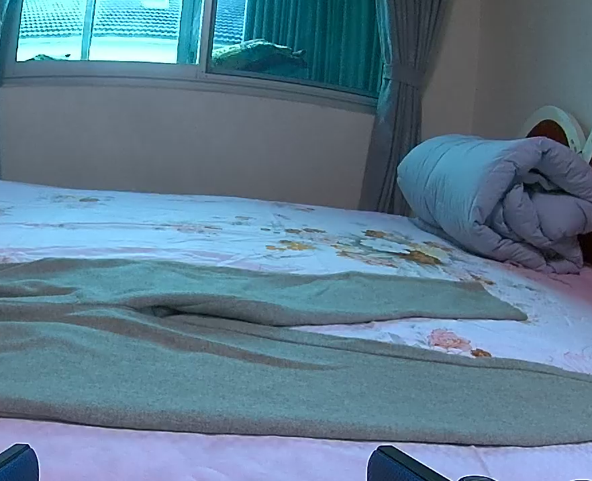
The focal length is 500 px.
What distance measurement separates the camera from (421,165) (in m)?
1.521

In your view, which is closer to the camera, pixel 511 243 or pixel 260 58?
pixel 511 243

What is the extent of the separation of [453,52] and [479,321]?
180.1cm

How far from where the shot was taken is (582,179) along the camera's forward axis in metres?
1.162

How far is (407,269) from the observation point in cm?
91.6

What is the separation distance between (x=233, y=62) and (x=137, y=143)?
1.858 feet

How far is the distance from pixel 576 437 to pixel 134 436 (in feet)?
1.292

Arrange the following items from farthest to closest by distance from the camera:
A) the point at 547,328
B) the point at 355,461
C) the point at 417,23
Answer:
the point at 417,23 > the point at 547,328 > the point at 355,461

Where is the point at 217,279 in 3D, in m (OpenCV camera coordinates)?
(-0.108, 0.053, 0.681)

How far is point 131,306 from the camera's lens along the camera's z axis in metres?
0.497

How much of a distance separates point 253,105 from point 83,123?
682 millimetres

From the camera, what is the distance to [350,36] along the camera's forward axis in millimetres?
2182

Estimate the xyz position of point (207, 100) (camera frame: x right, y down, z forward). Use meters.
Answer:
(-0.337, -0.572, 1.955)

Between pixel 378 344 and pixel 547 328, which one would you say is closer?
pixel 378 344

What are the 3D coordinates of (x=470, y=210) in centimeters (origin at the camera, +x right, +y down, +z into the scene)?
(42.8, -8.4, 118.6)

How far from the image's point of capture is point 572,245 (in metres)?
1.256

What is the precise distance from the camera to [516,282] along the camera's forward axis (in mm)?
1006

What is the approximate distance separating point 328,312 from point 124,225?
0.519m

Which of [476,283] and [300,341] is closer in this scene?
[300,341]

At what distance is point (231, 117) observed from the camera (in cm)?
199.2

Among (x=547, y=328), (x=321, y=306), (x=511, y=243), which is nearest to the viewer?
(x=321, y=306)

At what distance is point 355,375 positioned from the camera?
0.463m

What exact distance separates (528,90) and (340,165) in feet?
2.870
